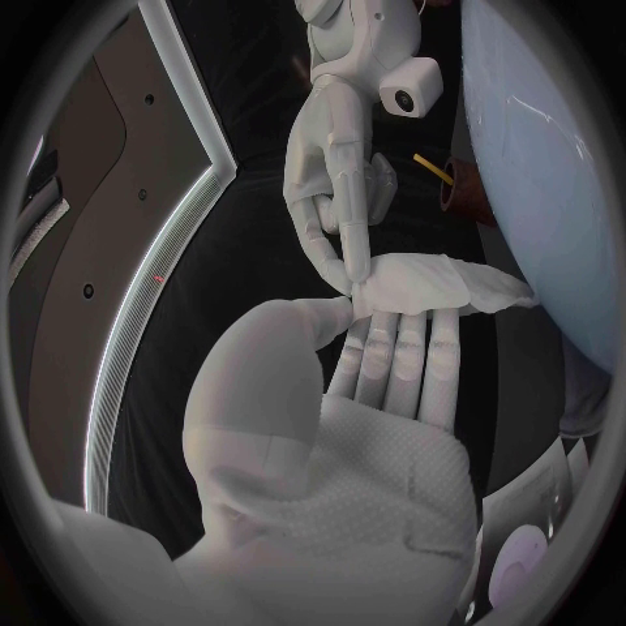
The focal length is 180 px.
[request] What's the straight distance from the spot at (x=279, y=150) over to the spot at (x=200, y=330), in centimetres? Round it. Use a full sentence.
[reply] A straight line from the spot at (x=279, y=150) to the spot at (x=200, y=330) would be 110 centimetres long.
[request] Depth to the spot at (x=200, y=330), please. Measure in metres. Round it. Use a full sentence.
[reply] The distance between the lens and the spot at (x=200, y=330) is 0.80 metres.
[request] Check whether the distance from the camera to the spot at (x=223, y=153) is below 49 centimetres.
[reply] no
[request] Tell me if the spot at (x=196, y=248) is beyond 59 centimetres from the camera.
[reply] yes
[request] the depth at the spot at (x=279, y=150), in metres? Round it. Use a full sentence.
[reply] The z-distance from the camera to the spot at (x=279, y=150) is 1.07 metres.
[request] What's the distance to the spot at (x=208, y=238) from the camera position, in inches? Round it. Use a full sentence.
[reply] The range from the camera to the spot at (x=208, y=238) is 42 inches.
